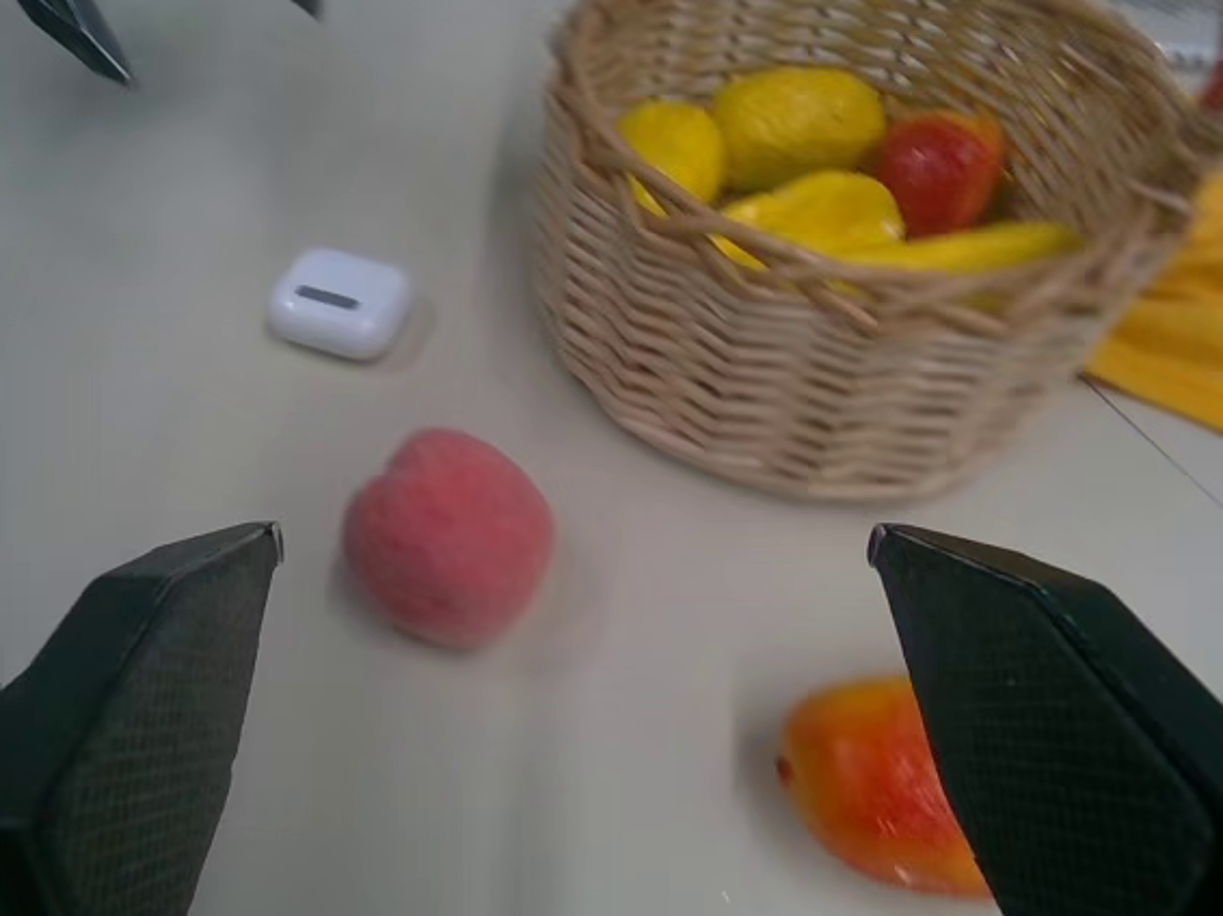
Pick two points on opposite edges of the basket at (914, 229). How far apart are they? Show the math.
Actual size ≈ 17.9 cm
Endpoints: (539, 229), (1180, 229)
Size in the image = 1180 - 539 = 641 px
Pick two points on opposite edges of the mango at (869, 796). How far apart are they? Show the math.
Actual size ≈ 4.8 cm
Endpoints: (829, 687), (904, 887)
Size in the image = sqrt((904 - 829)^2 + (887 - 687)^2) = 214 px
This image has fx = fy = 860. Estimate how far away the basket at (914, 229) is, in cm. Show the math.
Distance = focal length * actual size / size in the image = 860 * 17.9 / 641 = 24.0 cm
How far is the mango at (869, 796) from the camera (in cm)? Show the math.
Distance = focal length * actual size / size in the image = 860 * 4.8 / 214 = 19.3 cm
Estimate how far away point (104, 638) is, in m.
0.07
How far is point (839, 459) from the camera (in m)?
0.26
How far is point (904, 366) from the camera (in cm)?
22.8
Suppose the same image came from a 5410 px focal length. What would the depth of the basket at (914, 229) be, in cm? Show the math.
Distance = focal length * actual size / size in the image = 5410 * 17.9 / 641 = 151.1 cm
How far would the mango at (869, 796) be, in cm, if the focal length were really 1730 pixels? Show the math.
Distance = focal length * actual size / size in the image = 1730 * 4.8 / 214 = 38.8 cm
